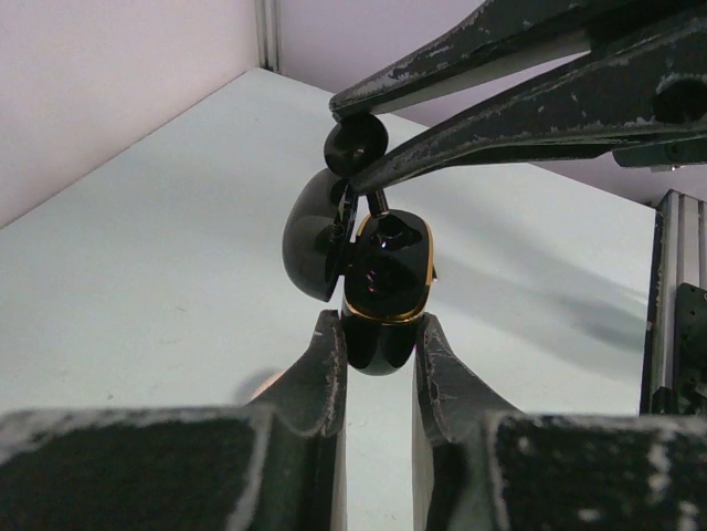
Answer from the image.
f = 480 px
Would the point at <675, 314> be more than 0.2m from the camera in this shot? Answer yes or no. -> yes
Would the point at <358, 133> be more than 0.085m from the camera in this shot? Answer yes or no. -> yes
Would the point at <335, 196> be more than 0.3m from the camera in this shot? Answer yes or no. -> no
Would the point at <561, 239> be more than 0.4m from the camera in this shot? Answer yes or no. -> yes
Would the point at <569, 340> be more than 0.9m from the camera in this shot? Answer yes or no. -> no
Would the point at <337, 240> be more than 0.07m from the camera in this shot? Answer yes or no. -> yes
